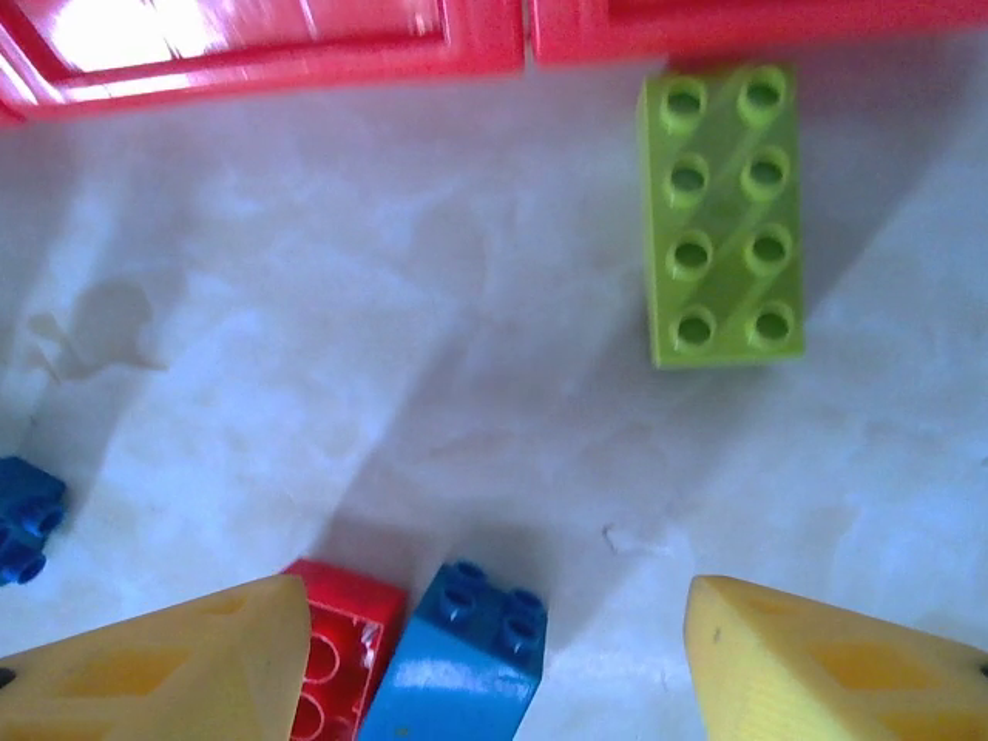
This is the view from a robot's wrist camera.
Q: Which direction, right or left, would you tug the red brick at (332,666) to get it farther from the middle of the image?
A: Left.
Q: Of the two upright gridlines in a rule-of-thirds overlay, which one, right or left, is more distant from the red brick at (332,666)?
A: Right.
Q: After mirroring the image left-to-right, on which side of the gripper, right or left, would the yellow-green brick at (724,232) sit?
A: Left.
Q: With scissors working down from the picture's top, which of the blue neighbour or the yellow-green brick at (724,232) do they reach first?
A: The yellow-green brick.
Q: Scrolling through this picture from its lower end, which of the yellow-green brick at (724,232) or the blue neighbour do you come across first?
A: The blue neighbour.
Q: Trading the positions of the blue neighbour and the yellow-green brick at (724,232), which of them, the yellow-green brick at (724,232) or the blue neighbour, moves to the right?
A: The blue neighbour.
